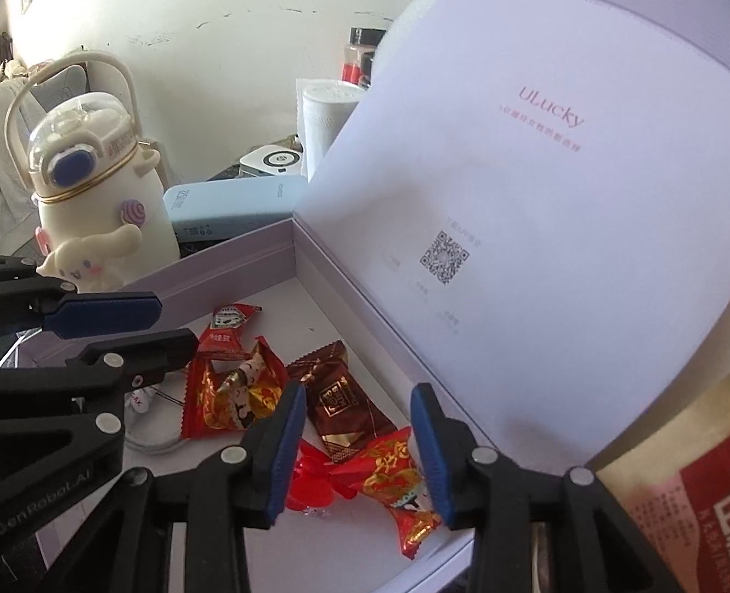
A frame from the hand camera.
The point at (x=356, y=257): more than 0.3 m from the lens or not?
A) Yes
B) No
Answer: B)
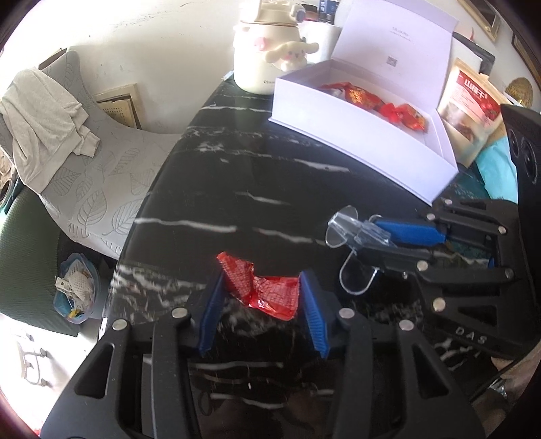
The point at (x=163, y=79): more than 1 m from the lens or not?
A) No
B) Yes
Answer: A)
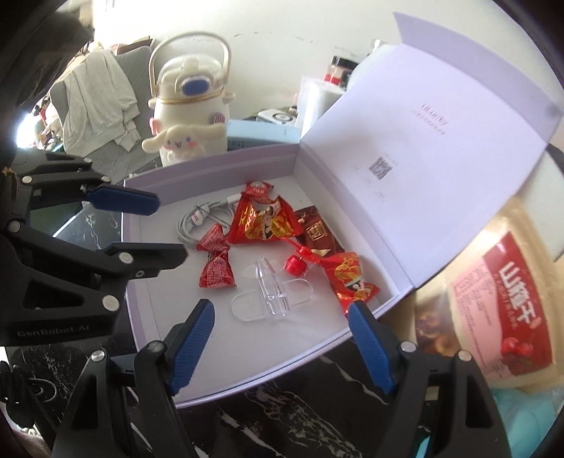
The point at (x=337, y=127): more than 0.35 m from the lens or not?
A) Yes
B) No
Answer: B)
